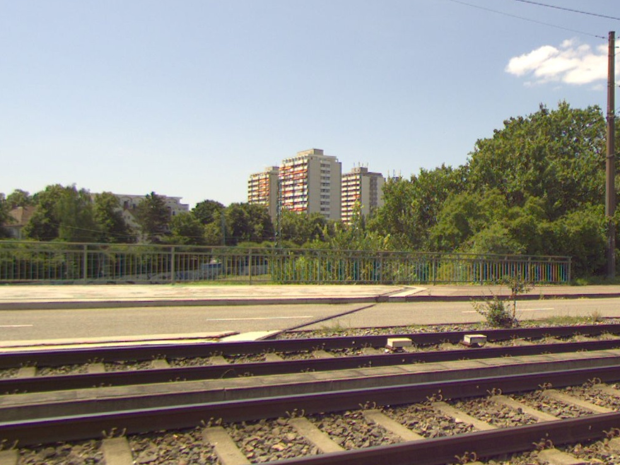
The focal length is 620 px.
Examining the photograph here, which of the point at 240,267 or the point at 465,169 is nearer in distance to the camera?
the point at 240,267

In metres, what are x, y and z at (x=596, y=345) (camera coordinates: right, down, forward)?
(3.58, 1.37, 7.33)

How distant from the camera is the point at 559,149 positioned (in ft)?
114

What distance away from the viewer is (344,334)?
877cm

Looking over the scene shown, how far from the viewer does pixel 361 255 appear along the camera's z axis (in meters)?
23.7

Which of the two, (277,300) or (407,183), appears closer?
(277,300)

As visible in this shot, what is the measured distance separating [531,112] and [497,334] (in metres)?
30.8

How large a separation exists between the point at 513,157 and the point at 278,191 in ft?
135

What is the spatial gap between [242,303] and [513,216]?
52.5 feet

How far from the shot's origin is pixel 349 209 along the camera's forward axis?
76.9 feet

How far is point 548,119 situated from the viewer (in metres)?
37.0

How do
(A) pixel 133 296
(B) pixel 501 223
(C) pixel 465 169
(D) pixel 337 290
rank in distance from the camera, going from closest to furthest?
(A) pixel 133 296 < (D) pixel 337 290 < (B) pixel 501 223 < (C) pixel 465 169

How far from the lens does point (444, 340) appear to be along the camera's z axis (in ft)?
28.8

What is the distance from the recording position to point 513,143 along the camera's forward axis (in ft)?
98.2

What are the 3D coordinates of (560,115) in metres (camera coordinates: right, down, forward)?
(16.29, -7.40, 38.54)

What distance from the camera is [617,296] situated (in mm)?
17784

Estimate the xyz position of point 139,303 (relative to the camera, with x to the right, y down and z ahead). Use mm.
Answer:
(-3643, 1502, 14427)

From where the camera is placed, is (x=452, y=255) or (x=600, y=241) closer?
(x=452, y=255)

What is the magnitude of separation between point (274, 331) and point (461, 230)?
2016cm

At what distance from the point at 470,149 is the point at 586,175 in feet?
20.9

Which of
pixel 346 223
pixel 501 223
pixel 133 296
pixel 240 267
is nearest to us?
pixel 133 296

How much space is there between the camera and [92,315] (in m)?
11.9

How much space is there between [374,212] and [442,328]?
26198 millimetres
